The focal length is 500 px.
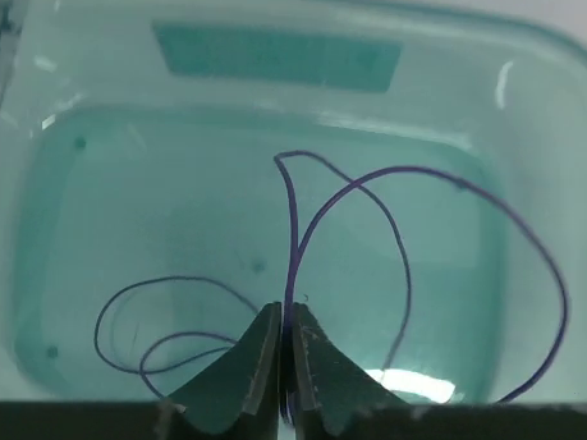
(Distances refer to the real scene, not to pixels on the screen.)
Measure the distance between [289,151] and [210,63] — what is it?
70mm

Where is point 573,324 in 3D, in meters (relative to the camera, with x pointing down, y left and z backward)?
(0.055, -0.147, -0.258)

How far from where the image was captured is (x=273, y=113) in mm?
318

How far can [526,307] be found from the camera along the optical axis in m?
0.285

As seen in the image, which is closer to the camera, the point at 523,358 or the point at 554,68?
the point at 554,68

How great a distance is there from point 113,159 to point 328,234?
14.5 centimetres

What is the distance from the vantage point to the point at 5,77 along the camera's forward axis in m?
0.287

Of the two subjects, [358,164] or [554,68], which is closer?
[554,68]

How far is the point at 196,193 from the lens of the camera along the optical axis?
0.313 meters

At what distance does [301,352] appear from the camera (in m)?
0.098

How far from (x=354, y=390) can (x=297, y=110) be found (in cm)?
25.7

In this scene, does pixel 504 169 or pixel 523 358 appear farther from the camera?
pixel 504 169

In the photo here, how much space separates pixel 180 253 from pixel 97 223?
57mm

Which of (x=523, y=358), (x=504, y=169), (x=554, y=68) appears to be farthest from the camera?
(x=504, y=169)

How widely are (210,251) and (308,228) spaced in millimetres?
63

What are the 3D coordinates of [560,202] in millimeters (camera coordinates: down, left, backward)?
(-9, -146, -275)

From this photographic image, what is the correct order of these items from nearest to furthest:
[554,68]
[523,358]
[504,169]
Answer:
[554,68] → [523,358] → [504,169]

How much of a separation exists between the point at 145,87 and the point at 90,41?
1.56 inches

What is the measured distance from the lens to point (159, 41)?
0.920 ft

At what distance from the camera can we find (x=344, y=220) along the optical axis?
0.312 m

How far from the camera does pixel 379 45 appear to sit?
0.269 meters

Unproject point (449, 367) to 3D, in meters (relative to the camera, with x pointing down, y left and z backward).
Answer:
(0.090, -0.093, -0.297)

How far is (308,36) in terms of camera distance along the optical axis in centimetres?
26.7
